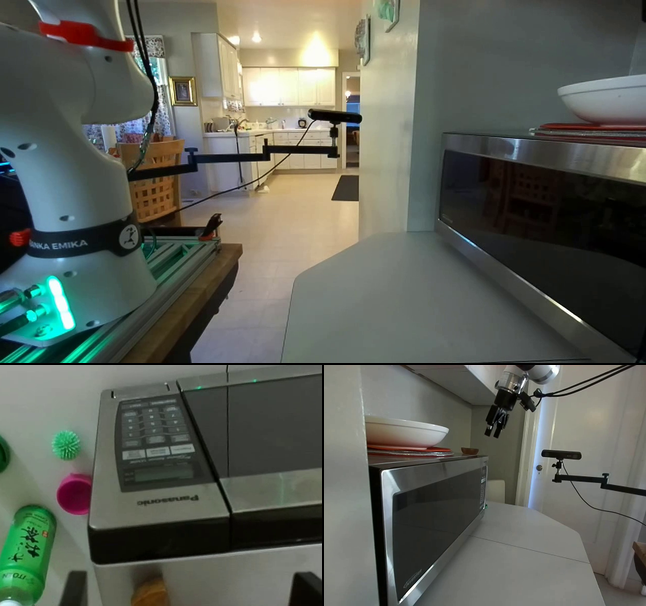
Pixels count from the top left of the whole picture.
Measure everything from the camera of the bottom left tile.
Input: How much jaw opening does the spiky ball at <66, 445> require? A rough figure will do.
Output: around 37 mm
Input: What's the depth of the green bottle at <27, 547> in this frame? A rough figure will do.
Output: around 510 mm
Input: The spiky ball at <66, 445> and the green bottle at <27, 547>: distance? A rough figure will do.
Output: around 145 mm
